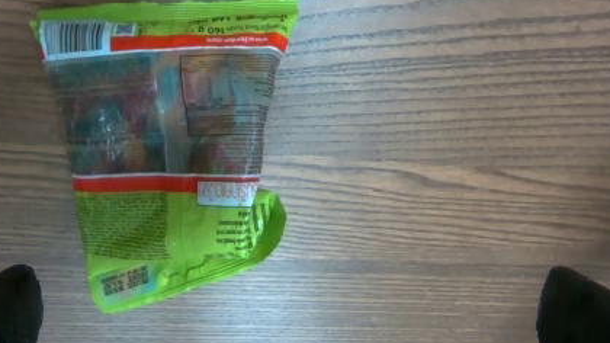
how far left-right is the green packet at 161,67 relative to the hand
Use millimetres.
Approximately 61 mm to the left.
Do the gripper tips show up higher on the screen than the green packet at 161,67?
No.
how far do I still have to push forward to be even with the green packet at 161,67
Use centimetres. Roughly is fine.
About 16 cm along the axis.
